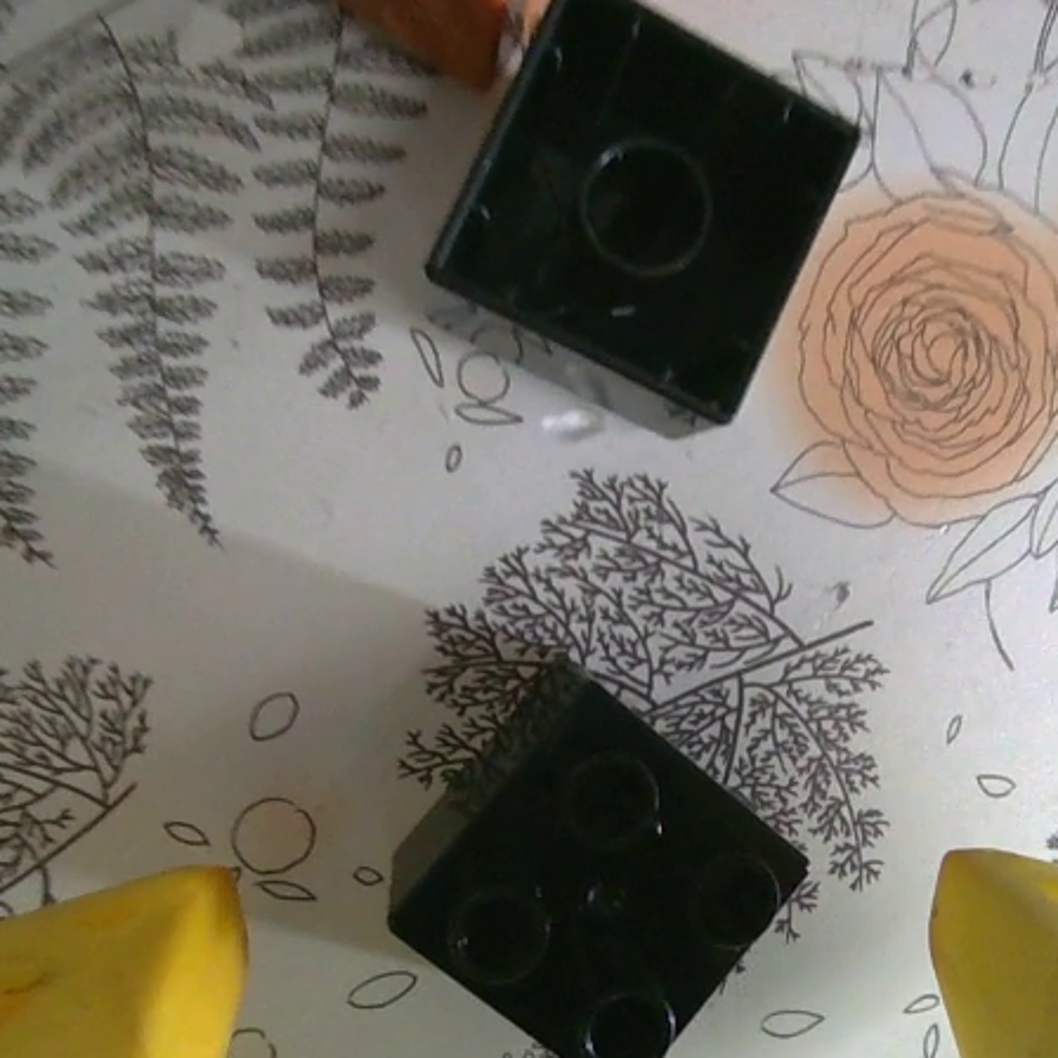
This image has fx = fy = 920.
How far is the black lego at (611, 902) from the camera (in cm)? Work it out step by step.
Physical size ≈ 3.4 cm
Endpoints: (458, 777), (716, 988)
Size in the image = √((716 - 458)² + (988 - 777)²) = 333 px
Depth = focal length · physical size / size in the image = 920 · 3.4 / 333 = 9.4 cm
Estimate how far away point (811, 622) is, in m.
0.111
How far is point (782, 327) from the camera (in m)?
0.110
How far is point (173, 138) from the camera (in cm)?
9.9
